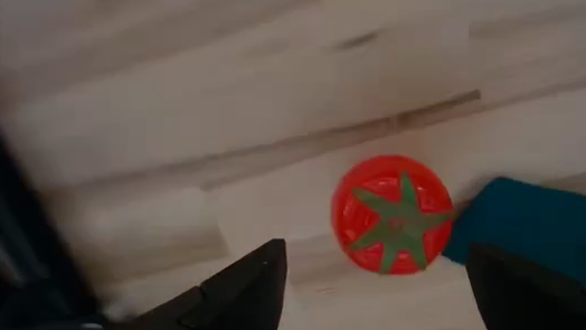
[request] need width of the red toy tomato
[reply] Just about 5.2 centimetres.
